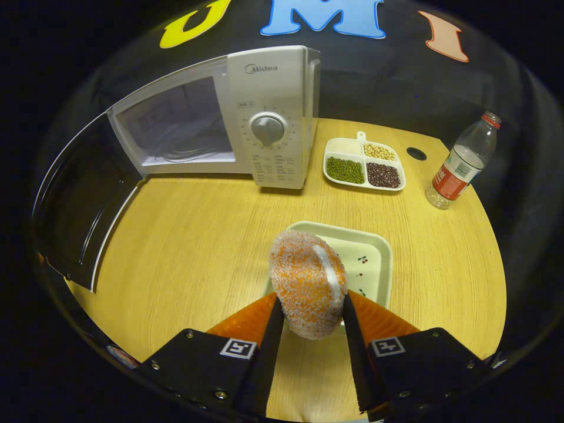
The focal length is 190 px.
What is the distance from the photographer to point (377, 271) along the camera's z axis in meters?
0.22

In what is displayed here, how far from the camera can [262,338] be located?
7.8 cm

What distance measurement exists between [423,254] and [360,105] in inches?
18.01

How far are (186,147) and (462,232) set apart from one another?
1.927ft

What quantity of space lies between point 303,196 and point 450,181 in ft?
0.85

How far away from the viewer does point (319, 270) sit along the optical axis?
0.12 m

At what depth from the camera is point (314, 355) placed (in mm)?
161

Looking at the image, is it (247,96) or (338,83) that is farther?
(338,83)

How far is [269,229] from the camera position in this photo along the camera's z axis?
0.915 ft

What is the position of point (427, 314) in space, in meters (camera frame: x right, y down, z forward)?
(0.195, 0.165, 0.162)

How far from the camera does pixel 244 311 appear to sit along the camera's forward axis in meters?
0.11

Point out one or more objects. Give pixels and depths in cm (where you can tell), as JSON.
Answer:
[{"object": "white microwave", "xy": [263, 117], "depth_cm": 19.1}, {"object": "pale square plate", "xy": [366, 258], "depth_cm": 23.5}, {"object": "water bottle", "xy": [461, 161]}, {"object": "orange crumbed food", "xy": [307, 282], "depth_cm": 11.9}]

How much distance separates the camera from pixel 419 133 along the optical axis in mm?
416

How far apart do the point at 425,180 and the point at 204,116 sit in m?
0.58

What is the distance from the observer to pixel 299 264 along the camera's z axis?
0.414ft

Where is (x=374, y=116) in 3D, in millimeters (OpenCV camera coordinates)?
(250, -313, 423)

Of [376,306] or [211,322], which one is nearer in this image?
[376,306]

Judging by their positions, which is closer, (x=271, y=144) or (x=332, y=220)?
(x=271, y=144)
